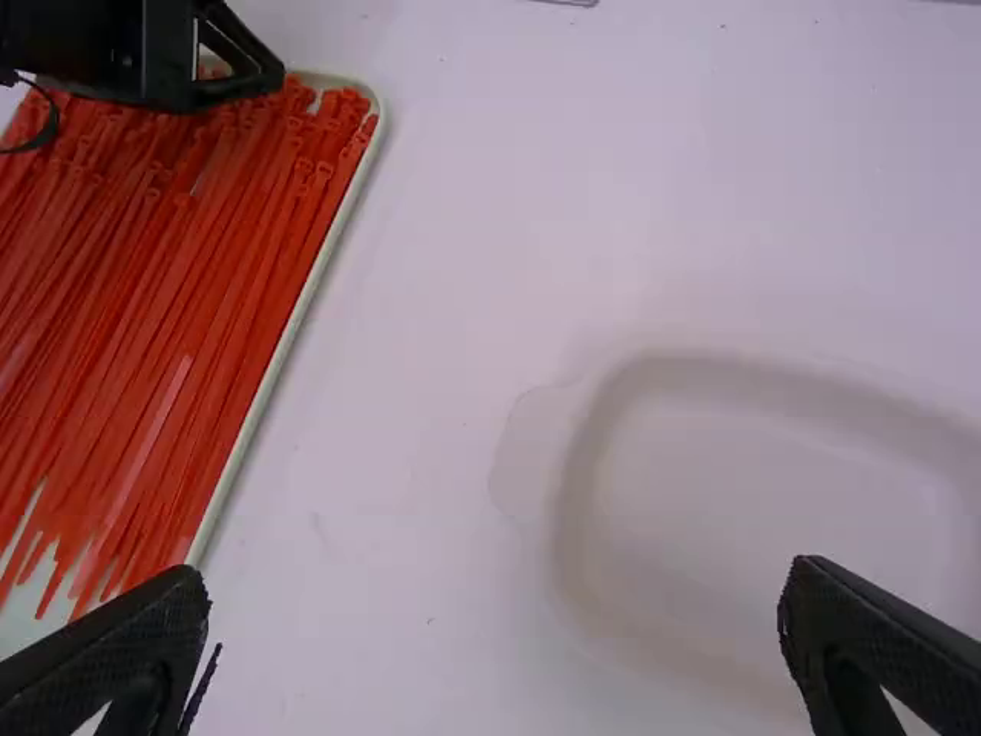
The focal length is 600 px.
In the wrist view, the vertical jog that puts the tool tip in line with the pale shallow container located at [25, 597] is 7 inches down.
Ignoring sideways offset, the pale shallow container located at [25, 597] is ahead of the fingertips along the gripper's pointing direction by 6 inches.
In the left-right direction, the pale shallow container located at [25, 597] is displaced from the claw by 10 inches left.
